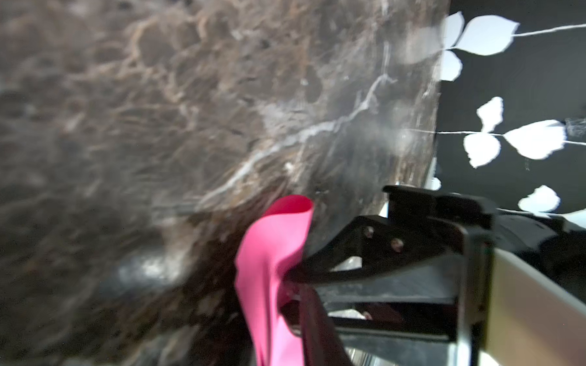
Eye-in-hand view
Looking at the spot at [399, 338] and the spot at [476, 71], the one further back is the spot at [476, 71].
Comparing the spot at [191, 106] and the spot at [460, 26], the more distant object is the spot at [460, 26].
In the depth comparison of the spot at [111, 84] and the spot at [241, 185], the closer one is the spot at [111, 84].
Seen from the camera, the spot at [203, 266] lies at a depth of 7.2 centimeters.
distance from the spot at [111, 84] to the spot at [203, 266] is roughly 5.5 centimeters
